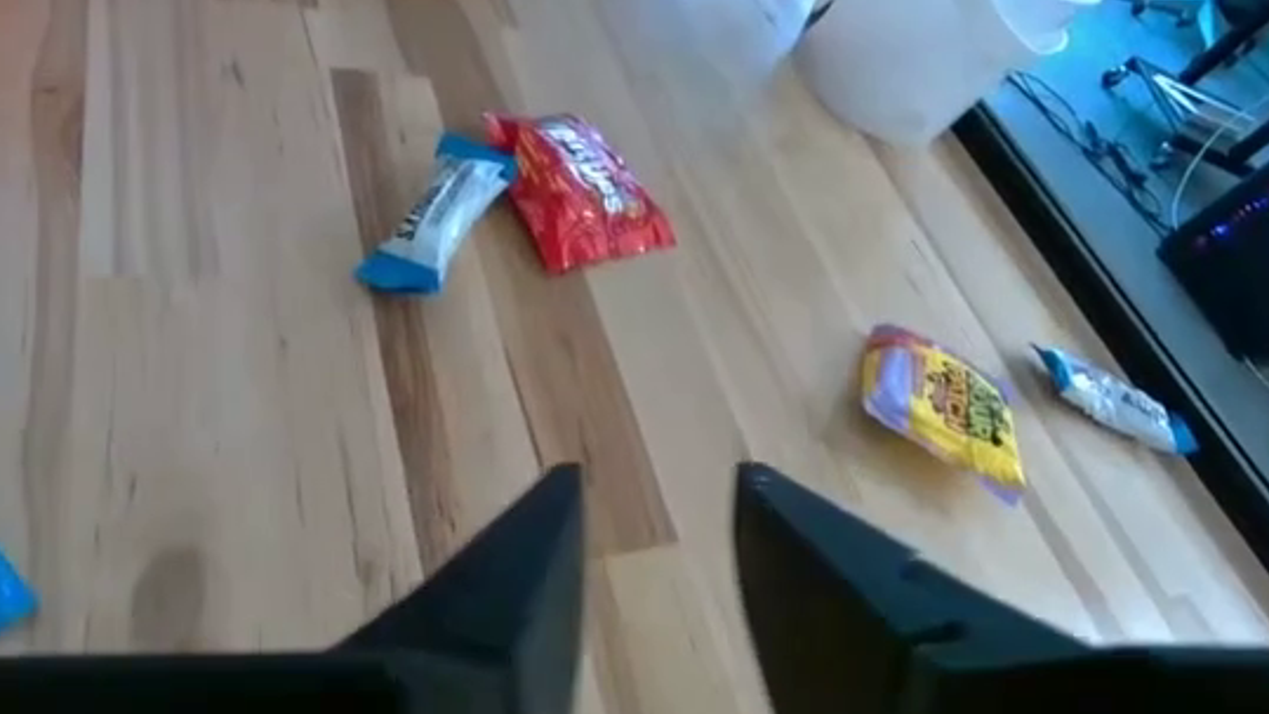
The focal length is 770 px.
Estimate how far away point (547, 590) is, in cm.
6.8
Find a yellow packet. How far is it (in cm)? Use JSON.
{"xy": [931, 397], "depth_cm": 32.4}
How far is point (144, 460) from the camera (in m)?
0.211
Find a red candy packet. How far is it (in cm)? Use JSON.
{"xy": [592, 217], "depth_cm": 32.3}
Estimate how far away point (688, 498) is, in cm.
27.3
